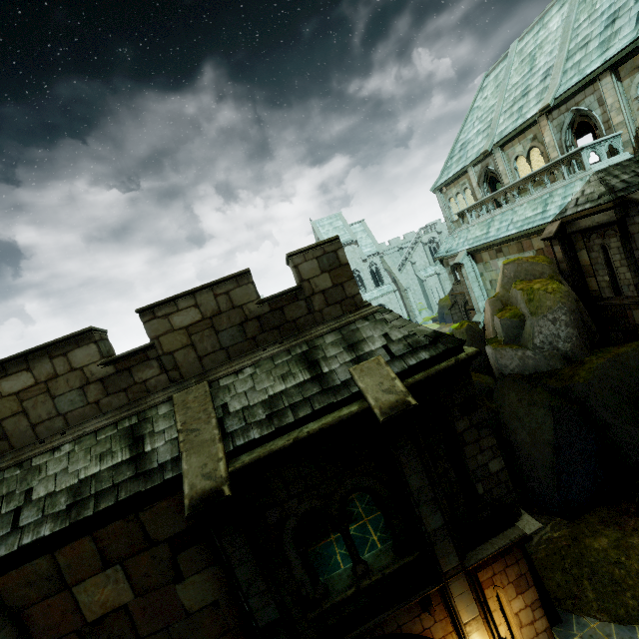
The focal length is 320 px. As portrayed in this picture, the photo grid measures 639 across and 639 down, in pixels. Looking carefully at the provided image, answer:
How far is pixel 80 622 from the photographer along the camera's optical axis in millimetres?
5852

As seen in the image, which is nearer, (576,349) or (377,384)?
(377,384)

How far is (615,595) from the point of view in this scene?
9.69 metres

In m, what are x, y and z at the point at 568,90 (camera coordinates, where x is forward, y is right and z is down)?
(15.32, 11.95, -10.99)

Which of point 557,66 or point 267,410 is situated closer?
point 267,410

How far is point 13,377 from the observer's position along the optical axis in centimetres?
677

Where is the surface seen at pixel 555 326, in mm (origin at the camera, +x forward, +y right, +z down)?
(13305, 9833, 312)

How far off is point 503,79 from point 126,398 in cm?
2769

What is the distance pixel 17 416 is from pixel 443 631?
34.1 ft

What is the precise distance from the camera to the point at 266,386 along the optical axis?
279 inches

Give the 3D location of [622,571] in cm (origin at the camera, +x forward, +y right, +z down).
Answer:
(1002, 951, 791)

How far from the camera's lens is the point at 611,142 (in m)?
14.2

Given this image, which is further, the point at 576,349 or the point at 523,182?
the point at 523,182

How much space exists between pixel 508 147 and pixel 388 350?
64.1 feet

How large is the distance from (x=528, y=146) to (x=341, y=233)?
1355 inches

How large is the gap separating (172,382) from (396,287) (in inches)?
1876

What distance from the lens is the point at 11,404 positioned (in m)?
6.77

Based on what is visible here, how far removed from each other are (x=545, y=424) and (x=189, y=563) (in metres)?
13.4

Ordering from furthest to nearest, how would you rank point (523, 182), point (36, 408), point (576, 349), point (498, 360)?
point (523, 182) → point (498, 360) → point (576, 349) → point (36, 408)

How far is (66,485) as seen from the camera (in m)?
6.27

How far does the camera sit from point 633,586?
9.64m

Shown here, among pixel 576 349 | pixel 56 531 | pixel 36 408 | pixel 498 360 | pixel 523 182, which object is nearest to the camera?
pixel 56 531

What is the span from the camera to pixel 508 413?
48.4 ft
